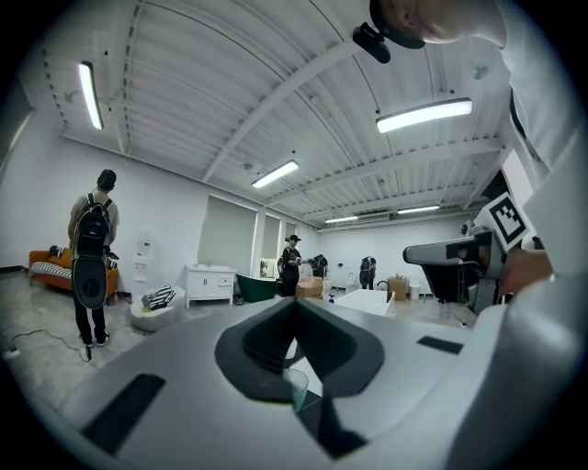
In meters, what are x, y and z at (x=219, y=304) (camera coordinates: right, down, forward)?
(-1.588, 1.543, 2.551)

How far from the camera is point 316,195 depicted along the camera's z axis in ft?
12.27

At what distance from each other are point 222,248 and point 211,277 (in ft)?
3.10

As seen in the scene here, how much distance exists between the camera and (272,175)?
2341mm

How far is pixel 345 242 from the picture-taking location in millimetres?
5083

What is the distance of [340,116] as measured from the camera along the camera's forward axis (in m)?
1.43

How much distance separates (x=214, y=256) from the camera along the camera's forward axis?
10.060 ft

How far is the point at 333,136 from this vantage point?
5.806 feet

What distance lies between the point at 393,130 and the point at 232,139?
2322 millimetres

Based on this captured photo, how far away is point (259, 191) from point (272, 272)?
2662 millimetres

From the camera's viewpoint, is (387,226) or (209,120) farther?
(387,226)

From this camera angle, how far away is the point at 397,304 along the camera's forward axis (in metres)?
2.97

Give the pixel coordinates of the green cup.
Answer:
(296,389)

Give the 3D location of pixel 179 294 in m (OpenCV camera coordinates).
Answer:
(-1.683, 0.921, 1.605)

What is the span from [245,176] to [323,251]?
4075 mm

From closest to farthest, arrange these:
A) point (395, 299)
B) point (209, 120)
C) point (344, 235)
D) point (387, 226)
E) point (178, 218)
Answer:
1. point (209, 120)
2. point (178, 218)
3. point (395, 299)
4. point (387, 226)
5. point (344, 235)

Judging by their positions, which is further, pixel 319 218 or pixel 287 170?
pixel 319 218

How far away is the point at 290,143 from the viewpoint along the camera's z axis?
1.99 meters
